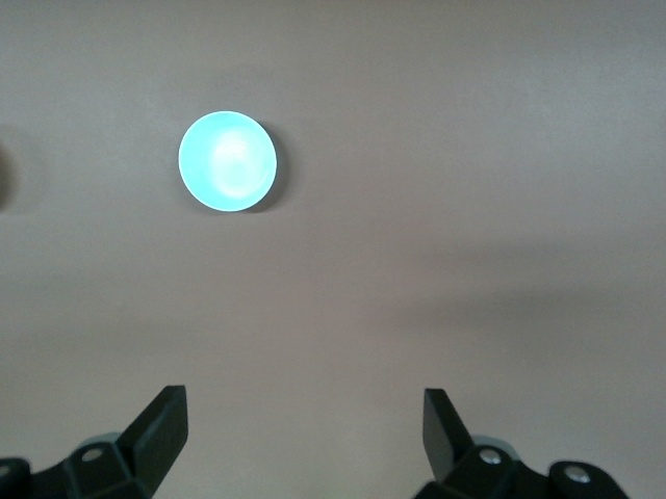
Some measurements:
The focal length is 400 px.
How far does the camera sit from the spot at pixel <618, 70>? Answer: 50.6 centimetres
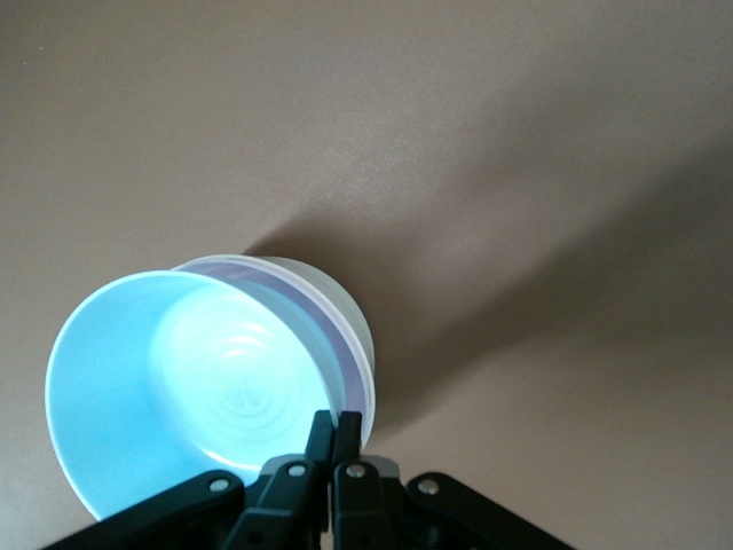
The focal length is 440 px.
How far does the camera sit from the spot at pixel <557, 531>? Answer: 22.8 centimetres
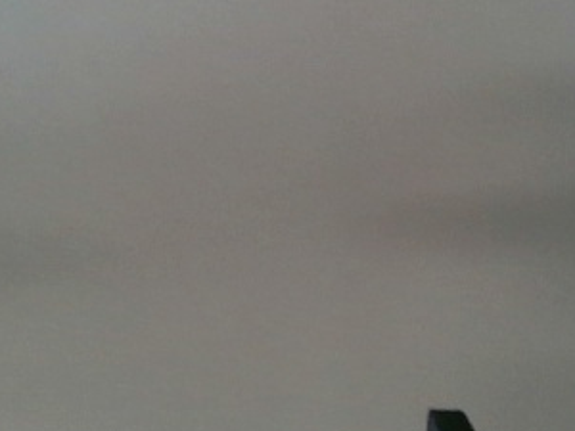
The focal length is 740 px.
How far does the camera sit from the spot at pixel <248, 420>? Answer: 61.0 centimetres
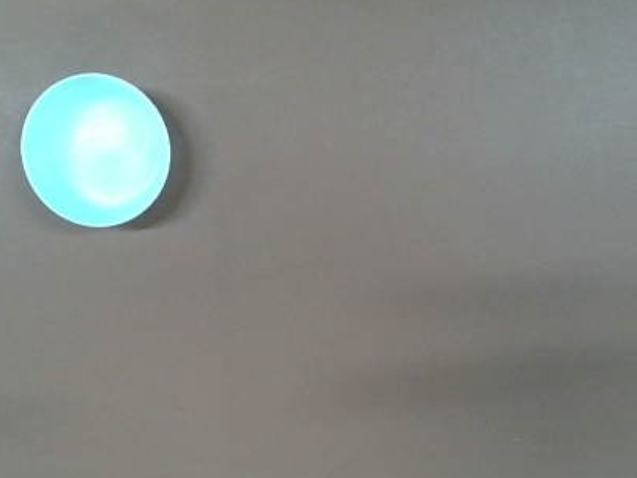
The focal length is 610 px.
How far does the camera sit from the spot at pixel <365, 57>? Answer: 53.4 centimetres
